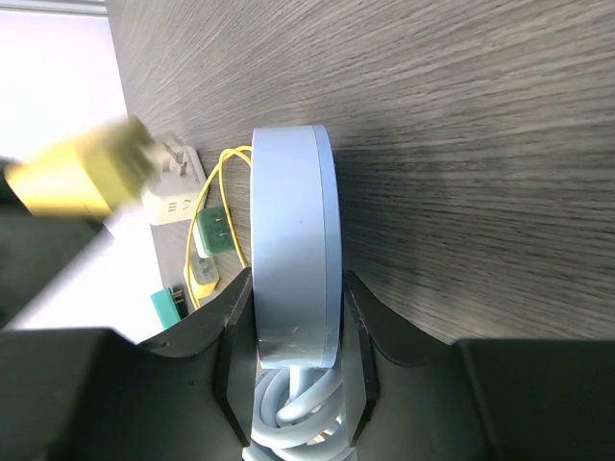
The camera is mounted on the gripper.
### If I drew a straight line from the plug located at (82, 175) to the point located at (293, 221), how long would it be? A rough figure will do.
9 cm

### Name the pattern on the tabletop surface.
Streaky wood grain

### how far apart the spot at (42, 384) and the spot at (29, 155)
A rough figure will do.
87 cm

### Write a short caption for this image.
A gripper grasps a pale object with a coiled cord above a wood-grain surface.

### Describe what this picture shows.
A dark gripper holds a pale, rounded block-like object with a coiled cord over a wood-grain surface, with a yellow cord and several small objects nearby.

